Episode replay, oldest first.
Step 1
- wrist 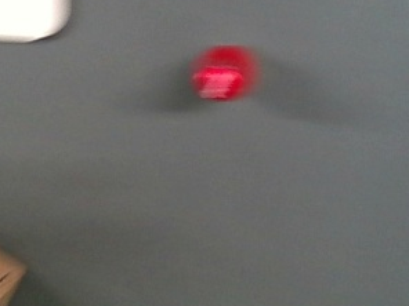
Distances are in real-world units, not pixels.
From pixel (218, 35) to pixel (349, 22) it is 5.5 inches.
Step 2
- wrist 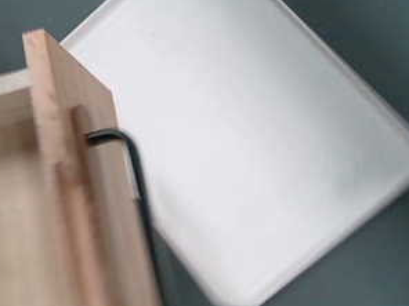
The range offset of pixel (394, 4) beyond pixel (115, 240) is 12.0 inches.
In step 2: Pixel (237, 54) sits 24.1 inches from the camera.
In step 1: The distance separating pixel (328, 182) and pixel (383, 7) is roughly 7.9 inches.
